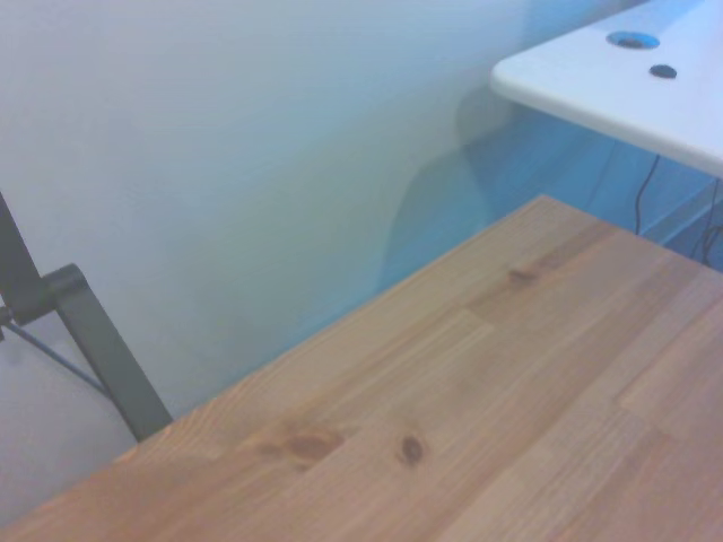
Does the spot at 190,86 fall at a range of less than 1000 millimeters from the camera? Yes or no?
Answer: yes
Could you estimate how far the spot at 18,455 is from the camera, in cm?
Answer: 74.7 centimeters
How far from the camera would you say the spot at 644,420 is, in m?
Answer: 0.436 meters
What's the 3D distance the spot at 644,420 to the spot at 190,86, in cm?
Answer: 49.8 centimeters
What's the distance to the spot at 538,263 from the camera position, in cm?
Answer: 56.9 centimeters
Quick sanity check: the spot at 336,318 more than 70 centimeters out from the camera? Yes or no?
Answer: yes
